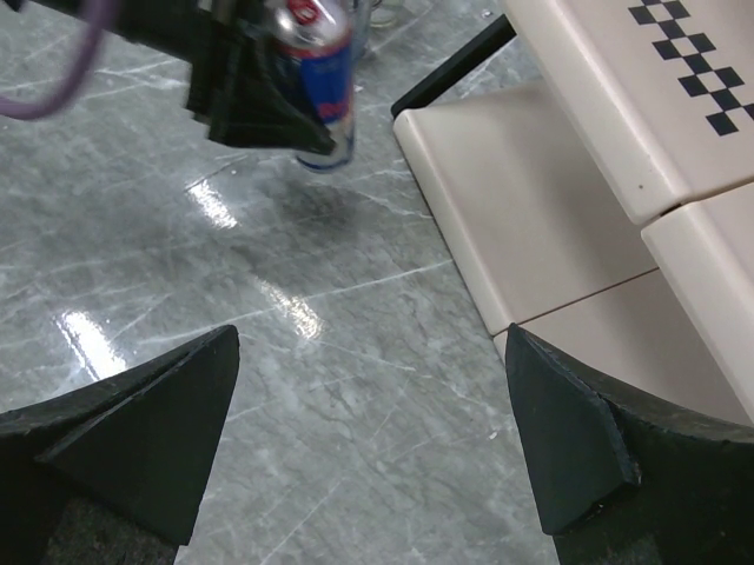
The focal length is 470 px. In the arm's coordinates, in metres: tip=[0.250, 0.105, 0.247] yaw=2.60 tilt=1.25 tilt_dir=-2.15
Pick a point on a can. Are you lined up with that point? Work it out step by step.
Can: pixel (312, 30)
Going straight down, the gripper lands at: (343, 410)
Gap right in the image ≈ -0.032 m
Gap up in the image ≈ 0.193 m
Image right, in the arm's axes = (cos(yaw), sin(yaw)) = (cos(2.60), sin(2.60)) = (-0.857, 0.516)
Image up, in the arm's axes = (-sin(yaw), cos(yaw)) = (-0.516, -0.857)
Move = gap right × image right + gap up × image up = -0.032 × (-0.857, 0.516) + 0.193 × (-0.516, -0.857) = (-0.072, -0.182) m
New position = tip + move = (0.250, 0.105) + (-0.072, -0.182) = (0.178, -0.077) m
Length of the move = √((-0.072)² + (-0.182)²) = 0.196 m
Lined up (within 0.02 m)? 0.196 ≥ 0.02, so no
